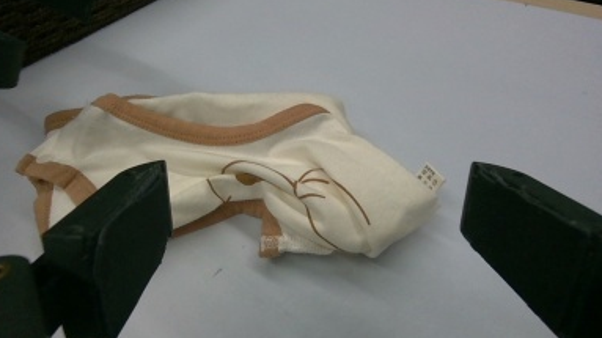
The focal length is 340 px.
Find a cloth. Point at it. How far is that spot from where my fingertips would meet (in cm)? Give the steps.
Where the fingertips would meet: pixel (312, 181), depth ≈ 11.2 cm
Cloth: pixel (266, 156), depth ≈ 19.2 cm
Forward = object depth − fingertip depth = 19.2 − 11.2 = 8.0 cm
Right of the fingertips ≈ -1.9 cm
Down from the fingertips ≈ -0.8 cm
Straight-line distance = √(forward² + right² + down²) = √(8.0² + (-1.9)² + (-0.8)²) = 8.3 cm
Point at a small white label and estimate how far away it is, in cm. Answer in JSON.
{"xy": [431, 175], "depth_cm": 19.7}
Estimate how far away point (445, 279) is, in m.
0.17
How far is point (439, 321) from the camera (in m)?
0.16
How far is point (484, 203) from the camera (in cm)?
8.6
